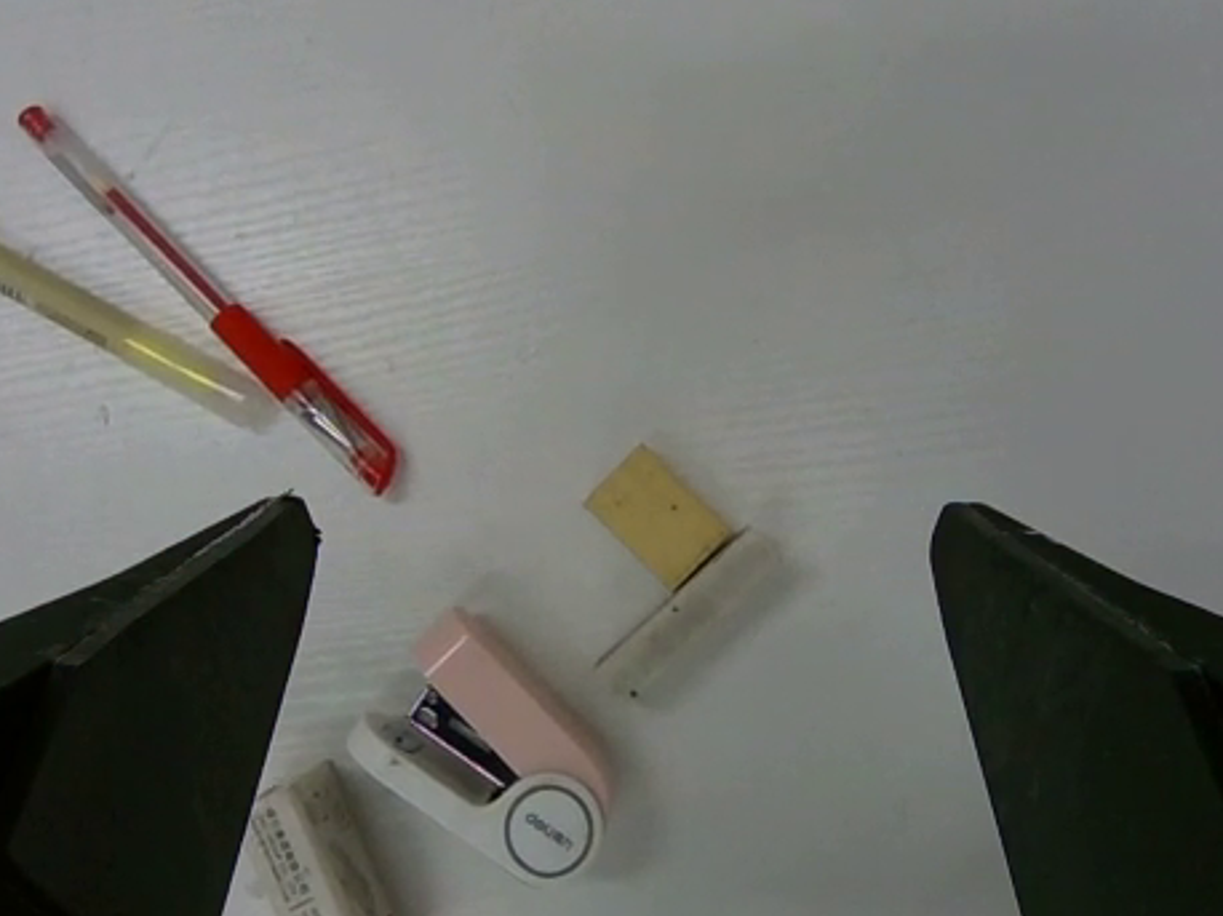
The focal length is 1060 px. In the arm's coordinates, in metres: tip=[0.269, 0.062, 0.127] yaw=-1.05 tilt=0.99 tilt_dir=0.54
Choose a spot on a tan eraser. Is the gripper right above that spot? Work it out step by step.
Tan eraser: at (644, 503)
Going straight down, the gripper lands at: (635, 521)
Error right in the picture: about 0.002 m
Error up in the picture: about 0.004 m
Picture right, in the arm's axes = (cos(yaw), sin(yaw)) = (cos(-1.05), sin(-1.05)) = (0.498, -0.867)
Picture up, in the arm's axes = (-sin(yaw), cos(yaw)) = (0.867, 0.498)
Move = error right * picture right + error up * picture up = 0.002 * (0.498, -0.867) + 0.004 * (0.867, 0.498) = (0.004, 0.000) m
Goal = tip + move = (0.269, 0.062) + (0.004, 0.000) = (0.273, 0.062) m
Length of the move = sqrt(0.004^2 + 0.000^2) = 0.004 m
Lined up (within 0.02 m)? 0.004 < 0.02, so yes
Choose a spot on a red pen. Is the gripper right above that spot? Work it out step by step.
Red pen: at (308, 393)
Going straight down, the gripper lands at: (635, 521)
Error right in the picture: about -0.085 m
Error up in the picture: about 0.034 m
Picture right, in the arm's axes = (cos(yaw), sin(yaw)) = (cos(-1.05), sin(-1.05)) = (0.498, -0.867)
Picture up, in the arm's axes = (-sin(yaw), cos(yaw)) = (0.867, 0.498)
Move = error right * picture right + error up * picture up = -0.085 * (0.498, -0.867) + 0.034 * (0.867, 0.498) = (-0.013, 0.091) m
Goal = tip + move = (0.269, 0.062) + (-0.013, 0.091) = (0.256, 0.153) m
Length of the move = sqrt((-0.013)^2 + 0.091^2) = 0.092 m
Lined up (within 0.02 m)? 0.092 >= 0.02, so no
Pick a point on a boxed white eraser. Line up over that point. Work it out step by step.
Boxed white eraser: at (332, 903)
Going straight down, the gripper lands at: (635, 521)
Error right in the picture: about -0.069 m
Error up in the picture: about -0.086 m
Picture right, in the arm's axes = (cos(yaw), sin(yaw)) = (cos(-1.05), sin(-1.05)) = (0.498, -0.867)
Picture up, in the arm's axes = (-sin(yaw), cos(yaw)) = (0.867, 0.498)
Move = error right * picture right + error up * picture up = -0.069 * (0.498, -0.867) + (-0.086) * (0.867, 0.498) = (-0.109, 0.017) m
Goal = tip + move = (0.269, 0.062) + (-0.109, 0.017) = (0.160, 0.079) m
Length of the move = sqrt((-0.109)^2 + 0.017^2) = 0.110 m
Lined up before moving (within 0.02 m)? 0.110 >= 0.02, so no
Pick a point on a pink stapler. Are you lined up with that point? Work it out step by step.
Pink stapler: at (492, 757)
Going straight down, the gripper lands at: (635, 521)
Error right in the picture: about -0.034 m
Error up in the picture: about -0.055 m
Picture right, in the arm's axes = (cos(yaw), sin(yaw)) = (cos(-1.05), sin(-1.05)) = (0.498, -0.867)
Picture up, in the arm's axes = (-sin(yaw), cos(yaw)) = (0.867, 0.498)
Move = error right * picture right + error up * picture up = -0.034 * (0.498, -0.867) + (-0.055) * (0.867, 0.498) = (-0.065, 0.002) m
Goal = tip + move = (0.269, 0.062) + (-0.065, 0.002) = (0.204, 0.064) m
Length of the move = sqrt((-0.065)^2 + 0.002^2) = 0.065 m
Lined up (within 0.02 m)? 0.065 >= 0.02, so no
